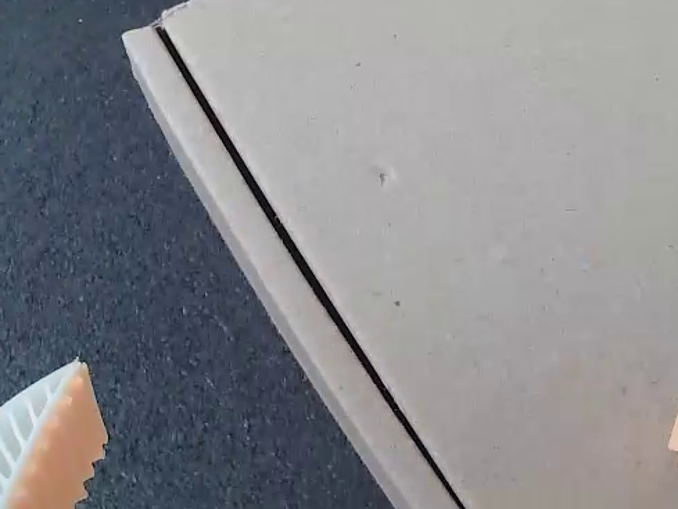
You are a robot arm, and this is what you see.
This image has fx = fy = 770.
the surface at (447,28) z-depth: 12 cm.
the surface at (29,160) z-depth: 21 cm.
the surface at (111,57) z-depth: 22 cm.
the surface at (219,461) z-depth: 19 cm.
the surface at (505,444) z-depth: 11 cm.
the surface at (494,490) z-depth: 11 cm.
